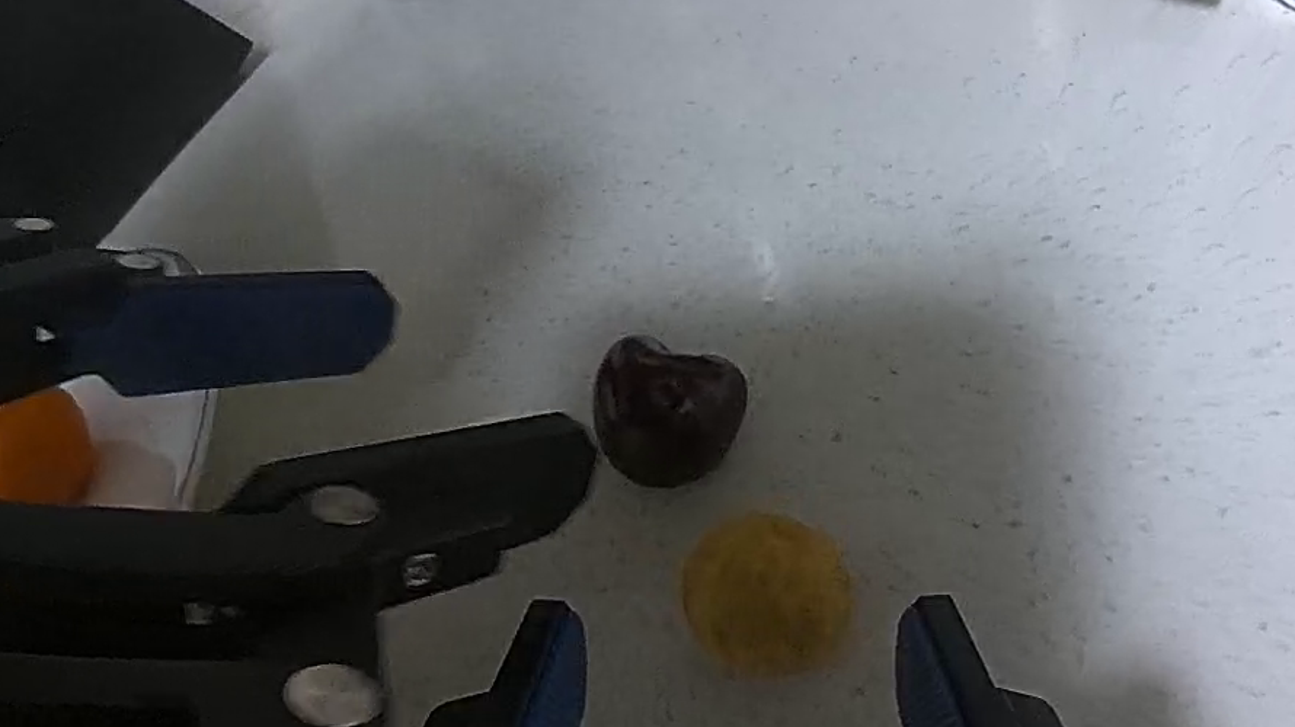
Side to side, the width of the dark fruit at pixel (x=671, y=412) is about 3 centimetres.
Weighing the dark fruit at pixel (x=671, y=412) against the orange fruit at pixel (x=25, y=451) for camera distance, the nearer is the dark fruit.
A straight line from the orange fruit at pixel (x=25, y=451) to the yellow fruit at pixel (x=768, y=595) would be 21 centimetres long.
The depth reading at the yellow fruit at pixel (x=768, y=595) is 13 centimetres.
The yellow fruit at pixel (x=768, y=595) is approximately 3 centimetres in width.
